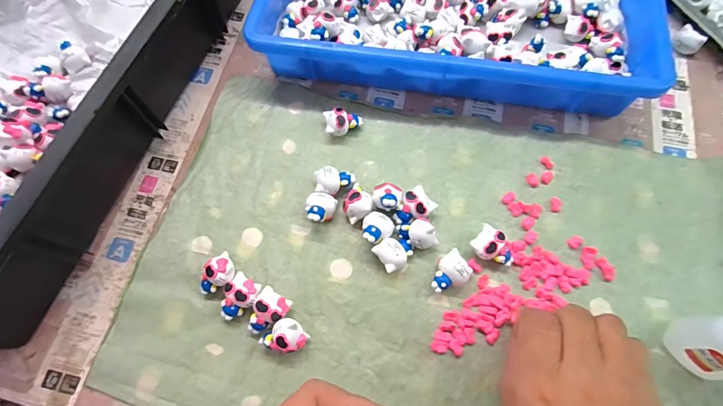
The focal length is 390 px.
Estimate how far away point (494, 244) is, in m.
0.307
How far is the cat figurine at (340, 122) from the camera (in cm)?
36.9
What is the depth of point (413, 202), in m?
0.322
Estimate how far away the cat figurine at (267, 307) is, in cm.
30.3
